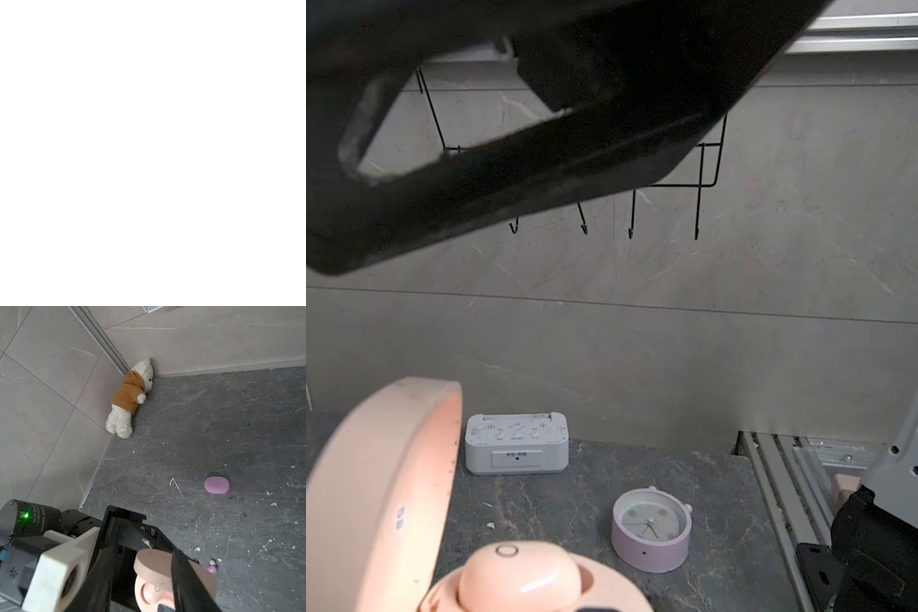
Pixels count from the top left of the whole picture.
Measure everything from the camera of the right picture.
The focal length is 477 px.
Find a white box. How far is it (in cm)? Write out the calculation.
Pixel: (514, 443)
Opposite edges: (516, 414), (517, 473)
Apparent size = sqrt((517 - 516)**2 + (473 - 414)**2) = 59 px
Real size ~ 7.7 cm
Depth = focal length * real size / apparent size = 477 * 7.7 / 59 = 62.3 cm
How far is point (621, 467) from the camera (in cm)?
64.9
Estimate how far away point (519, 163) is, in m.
0.074
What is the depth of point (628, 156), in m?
0.081
